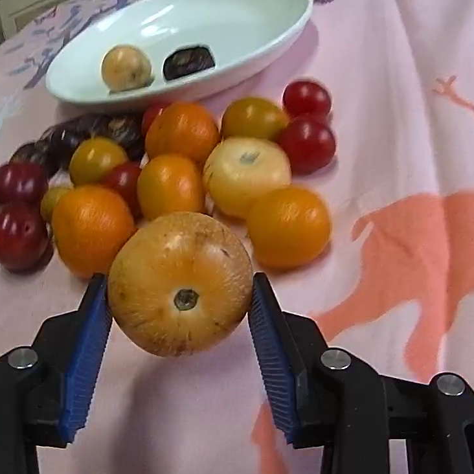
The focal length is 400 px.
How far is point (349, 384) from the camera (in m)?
0.07
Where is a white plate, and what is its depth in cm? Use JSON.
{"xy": [248, 20], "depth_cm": 37.5}
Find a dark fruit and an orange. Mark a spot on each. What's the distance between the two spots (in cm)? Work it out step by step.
Dark fruit: at (15, 233), depth ≈ 21.2 cm
Orange: at (94, 225), depth ≈ 18.2 cm
Difference in the image plane ≈ 5.5 cm
Depth difference = 21.2 - 18.2 = 3.0 cm
Total distance = sqrt(difference in the image plane^2 + depth difference^2) = sqrt(5.5^2 + 3.0^2) = 6.3 cm
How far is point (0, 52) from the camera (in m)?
0.64
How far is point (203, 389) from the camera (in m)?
0.14
